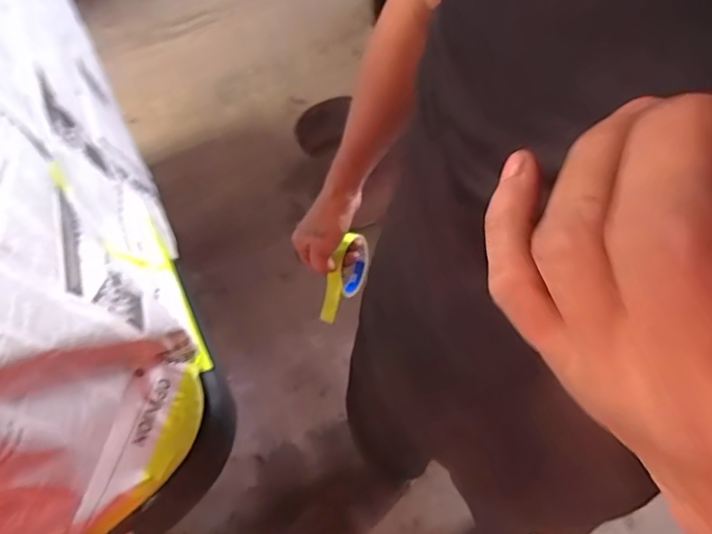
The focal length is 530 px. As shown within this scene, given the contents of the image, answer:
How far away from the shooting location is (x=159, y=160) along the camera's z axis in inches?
74.19

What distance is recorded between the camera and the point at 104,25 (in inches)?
87.28

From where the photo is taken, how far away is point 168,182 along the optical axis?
1869 millimetres

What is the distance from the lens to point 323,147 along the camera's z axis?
5.480 ft

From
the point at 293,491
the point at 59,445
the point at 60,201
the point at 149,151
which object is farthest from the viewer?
the point at 149,151

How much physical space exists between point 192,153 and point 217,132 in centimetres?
12.5

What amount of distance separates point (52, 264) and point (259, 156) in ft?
4.851

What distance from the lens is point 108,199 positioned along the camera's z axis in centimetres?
83.7

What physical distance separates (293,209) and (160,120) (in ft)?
2.279

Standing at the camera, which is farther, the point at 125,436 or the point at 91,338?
the point at 125,436

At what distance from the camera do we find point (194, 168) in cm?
191.0

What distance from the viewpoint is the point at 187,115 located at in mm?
1980

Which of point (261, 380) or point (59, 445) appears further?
point (261, 380)

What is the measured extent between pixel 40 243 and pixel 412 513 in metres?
1.090

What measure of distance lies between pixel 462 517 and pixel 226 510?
554mm

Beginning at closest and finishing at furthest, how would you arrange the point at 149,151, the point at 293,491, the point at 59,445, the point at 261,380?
the point at 59,445
the point at 293,491
the point at 261,380
the point at 149,151

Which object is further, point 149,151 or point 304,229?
point 149,151

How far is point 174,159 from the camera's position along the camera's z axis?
74.92 inches

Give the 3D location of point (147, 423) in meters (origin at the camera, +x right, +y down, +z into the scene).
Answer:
(-0.265, 0.198, 0.659)

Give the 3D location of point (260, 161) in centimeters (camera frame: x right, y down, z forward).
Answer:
(-35.4, -38.7, 193.1)

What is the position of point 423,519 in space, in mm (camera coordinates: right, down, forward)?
(159, 610, 1269)

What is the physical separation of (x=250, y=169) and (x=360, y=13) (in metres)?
0.803

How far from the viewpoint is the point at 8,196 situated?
491 mm
